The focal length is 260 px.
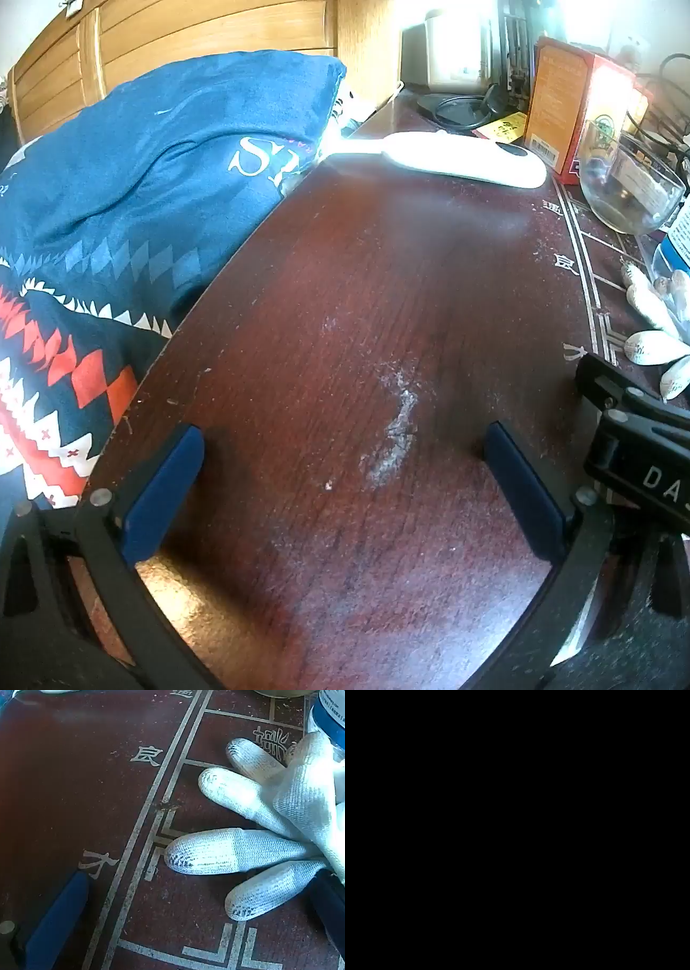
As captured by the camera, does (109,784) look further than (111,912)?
Yes

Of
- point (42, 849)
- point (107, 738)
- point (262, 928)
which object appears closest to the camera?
point (262, 928)

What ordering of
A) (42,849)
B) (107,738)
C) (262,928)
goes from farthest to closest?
(107,738) → (42,849) → (262,928)

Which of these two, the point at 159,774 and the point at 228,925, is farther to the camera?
the point at 159,774

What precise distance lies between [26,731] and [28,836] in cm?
9.8

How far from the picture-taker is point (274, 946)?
0.315 ft

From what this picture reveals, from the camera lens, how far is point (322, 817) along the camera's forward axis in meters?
0.08

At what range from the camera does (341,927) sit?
72 millimetres

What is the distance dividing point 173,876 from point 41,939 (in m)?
0.06

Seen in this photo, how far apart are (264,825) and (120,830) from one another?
68 mm

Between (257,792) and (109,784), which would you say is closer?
(257,792)

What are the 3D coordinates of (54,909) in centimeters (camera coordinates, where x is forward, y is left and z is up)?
(8.2, 4.1, -2.9)

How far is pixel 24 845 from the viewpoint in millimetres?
128

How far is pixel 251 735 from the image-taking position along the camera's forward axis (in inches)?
5.84

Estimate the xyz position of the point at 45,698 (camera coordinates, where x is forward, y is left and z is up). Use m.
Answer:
(0.193, 0.118, 0.112)

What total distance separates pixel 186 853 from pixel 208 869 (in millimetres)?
11

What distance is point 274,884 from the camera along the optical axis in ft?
0.31

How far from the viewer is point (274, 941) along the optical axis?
0.317ft

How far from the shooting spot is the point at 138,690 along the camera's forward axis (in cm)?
18.1

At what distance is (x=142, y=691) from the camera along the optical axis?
0.18 metres

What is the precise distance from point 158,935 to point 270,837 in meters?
0.06

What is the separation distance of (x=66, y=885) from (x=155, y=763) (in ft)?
0.28

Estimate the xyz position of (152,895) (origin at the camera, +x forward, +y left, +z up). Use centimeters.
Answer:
(11.2, 0.9, -2.9)
